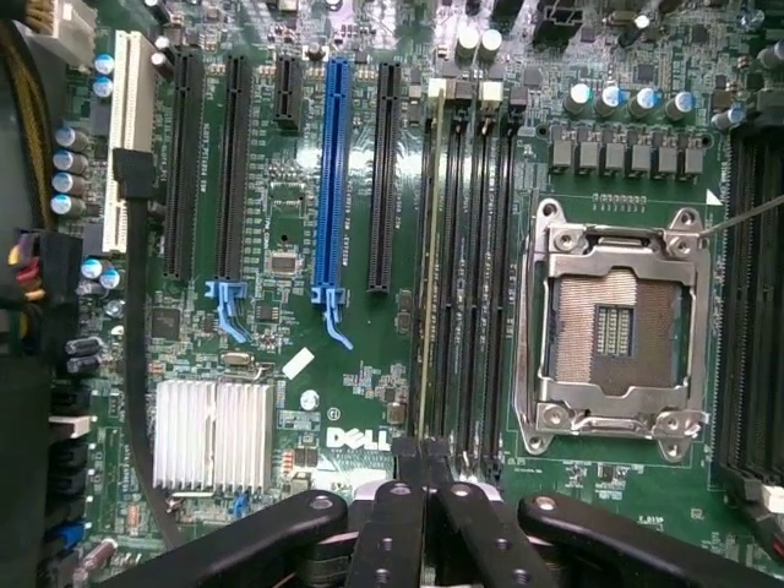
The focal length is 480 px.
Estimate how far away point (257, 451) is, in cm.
19.0
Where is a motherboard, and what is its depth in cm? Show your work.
Location: (434, 213)
Edges: (80, 290), (728, 290)
Apparent span = 728 − 80 = 648 px
Actual span ≈ 25.8 cm
Depth = focal length × actual span / apparent span = 480 × 25.8 / 648 = 19.1 cm
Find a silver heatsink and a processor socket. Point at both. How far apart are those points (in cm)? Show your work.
Silver heatsink: pixel (213, 428), depth ≈ 18.9 cm
Processor socket: pixel (625, 290), depth ≈ 19.2 cm
Gap across the image ≈ 17.2 cm
Depth gap = 19.2 − 18.9 = 0.3 cm
Distance = √(gap across the image² + depth gap²) = √(17.2² + 0.3²) = 17.2 cm
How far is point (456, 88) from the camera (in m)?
0.178
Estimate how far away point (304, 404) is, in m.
0.196
